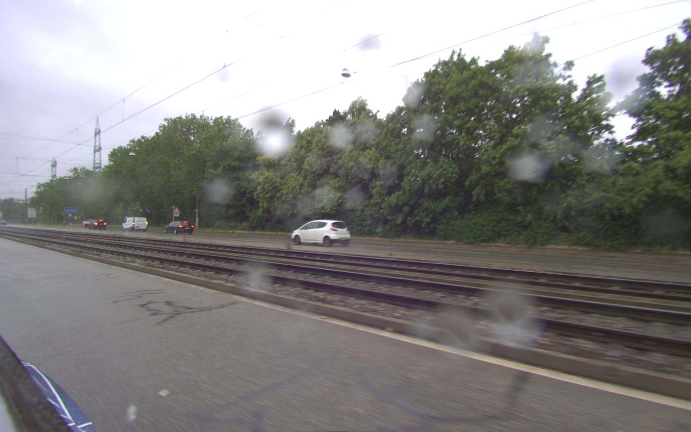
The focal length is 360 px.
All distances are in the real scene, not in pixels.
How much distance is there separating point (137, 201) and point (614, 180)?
6812cm

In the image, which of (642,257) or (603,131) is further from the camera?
(603,131)

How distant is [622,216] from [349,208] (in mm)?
18295

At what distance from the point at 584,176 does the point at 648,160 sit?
2.61 meters

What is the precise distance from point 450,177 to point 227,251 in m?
14.3

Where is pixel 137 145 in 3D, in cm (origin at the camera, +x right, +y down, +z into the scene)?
(-3545, -1171, 6288)

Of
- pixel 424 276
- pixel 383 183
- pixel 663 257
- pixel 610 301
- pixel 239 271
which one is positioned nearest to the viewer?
pixel 610 301

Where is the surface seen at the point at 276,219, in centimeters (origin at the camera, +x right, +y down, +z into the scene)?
(-667, 47, 3792)

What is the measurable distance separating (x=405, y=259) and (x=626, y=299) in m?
9.87

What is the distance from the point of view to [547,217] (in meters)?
19.9

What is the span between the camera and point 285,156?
4383 cm

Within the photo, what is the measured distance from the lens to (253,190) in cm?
4134

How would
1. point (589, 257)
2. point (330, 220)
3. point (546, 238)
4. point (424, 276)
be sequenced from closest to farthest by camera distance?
point (424, 276), point (589, 257), point (546, 238), point (330, 220)

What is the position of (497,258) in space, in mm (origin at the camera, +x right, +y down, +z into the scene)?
(7685, 2061, 17506)

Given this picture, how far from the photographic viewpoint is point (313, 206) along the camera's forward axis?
1328 inches

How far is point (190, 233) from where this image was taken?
38.4 meters

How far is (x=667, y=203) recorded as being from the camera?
15.5 meters

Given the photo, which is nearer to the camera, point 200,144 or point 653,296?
point 653,296

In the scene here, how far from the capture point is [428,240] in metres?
25.9

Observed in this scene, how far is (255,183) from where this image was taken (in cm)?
3914

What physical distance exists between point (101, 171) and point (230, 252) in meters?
75.0

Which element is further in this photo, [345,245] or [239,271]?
[345,245]

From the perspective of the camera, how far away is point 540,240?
1971cm
